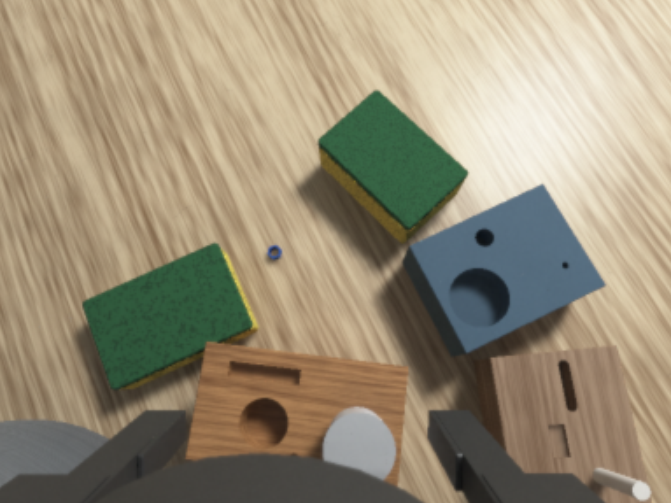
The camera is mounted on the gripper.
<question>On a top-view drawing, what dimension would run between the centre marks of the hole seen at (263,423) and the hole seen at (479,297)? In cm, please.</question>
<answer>14.8 centimeters</answer>
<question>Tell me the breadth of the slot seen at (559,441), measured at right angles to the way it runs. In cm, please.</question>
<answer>1.0 centimeters</answer>
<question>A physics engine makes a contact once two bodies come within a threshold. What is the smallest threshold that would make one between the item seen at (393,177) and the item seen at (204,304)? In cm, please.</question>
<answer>10.0 centimeters</answer>
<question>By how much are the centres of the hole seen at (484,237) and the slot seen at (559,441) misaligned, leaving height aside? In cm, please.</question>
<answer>13.3 centimeters</answer>
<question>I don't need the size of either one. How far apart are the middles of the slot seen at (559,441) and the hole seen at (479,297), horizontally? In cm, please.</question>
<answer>9.8 centimeters</answer>
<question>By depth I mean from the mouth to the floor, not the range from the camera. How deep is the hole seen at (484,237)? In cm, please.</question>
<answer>1.6 centimeters</answer>
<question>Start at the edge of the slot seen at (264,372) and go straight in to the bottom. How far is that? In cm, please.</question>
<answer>0.7 centimeters</answer>
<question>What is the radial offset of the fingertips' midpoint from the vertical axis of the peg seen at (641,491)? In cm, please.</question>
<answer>16.7 centimeters</answer>
